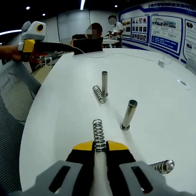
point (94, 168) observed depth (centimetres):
8.8
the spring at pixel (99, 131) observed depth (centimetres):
13.3
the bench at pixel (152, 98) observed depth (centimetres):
18.6
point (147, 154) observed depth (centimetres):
9.4
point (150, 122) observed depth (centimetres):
13.7
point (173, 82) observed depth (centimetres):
24.7
